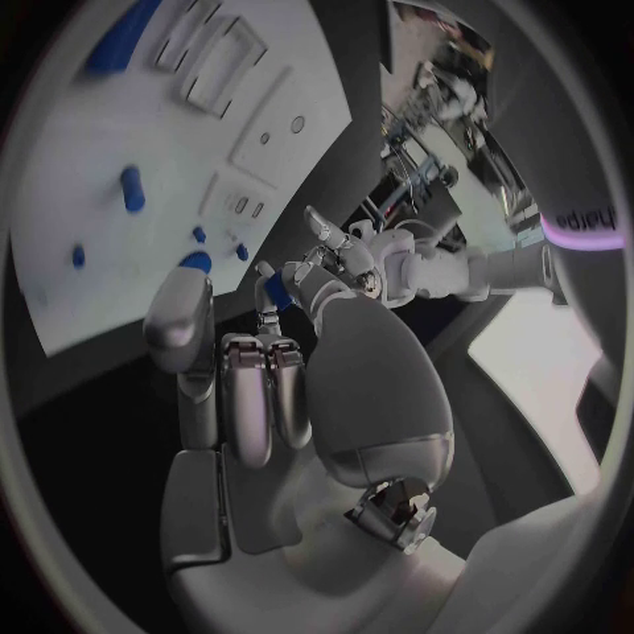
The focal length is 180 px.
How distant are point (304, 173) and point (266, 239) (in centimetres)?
13.8

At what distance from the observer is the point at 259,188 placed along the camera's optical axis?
22.9 centimetres

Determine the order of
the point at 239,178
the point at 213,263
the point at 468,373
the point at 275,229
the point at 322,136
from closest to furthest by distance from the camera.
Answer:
the point at 239,178 < the point at 322,136 < the point at 213,263 < the point at 275,229 < the point at 468,373

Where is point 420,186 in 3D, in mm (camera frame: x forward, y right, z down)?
(1146, 889, -848)

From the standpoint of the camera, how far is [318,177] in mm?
321

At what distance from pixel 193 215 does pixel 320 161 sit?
0.23m

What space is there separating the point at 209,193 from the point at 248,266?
0.22 m

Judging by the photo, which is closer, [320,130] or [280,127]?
[280,127]

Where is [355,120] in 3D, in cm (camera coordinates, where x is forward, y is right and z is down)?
(24.6, 8.1, -28.9)

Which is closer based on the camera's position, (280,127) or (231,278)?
(280,127)

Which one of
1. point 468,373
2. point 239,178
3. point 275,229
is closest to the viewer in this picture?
point 239,178

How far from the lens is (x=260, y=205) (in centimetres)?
25.8

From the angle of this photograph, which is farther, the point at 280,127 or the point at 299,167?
the point at 299,167

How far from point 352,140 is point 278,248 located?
264 mm

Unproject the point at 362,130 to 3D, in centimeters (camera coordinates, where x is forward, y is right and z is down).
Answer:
(27.8, 10.3, -30.5)

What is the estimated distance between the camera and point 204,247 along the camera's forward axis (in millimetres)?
232

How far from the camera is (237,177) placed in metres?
0.19

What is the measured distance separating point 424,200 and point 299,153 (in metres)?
1.44

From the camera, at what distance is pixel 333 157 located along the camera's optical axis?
0.30 metres

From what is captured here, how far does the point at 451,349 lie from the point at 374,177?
7.575 feet

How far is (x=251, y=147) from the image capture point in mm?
164

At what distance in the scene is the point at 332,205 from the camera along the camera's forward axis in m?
0.46

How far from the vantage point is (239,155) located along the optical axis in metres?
0.16
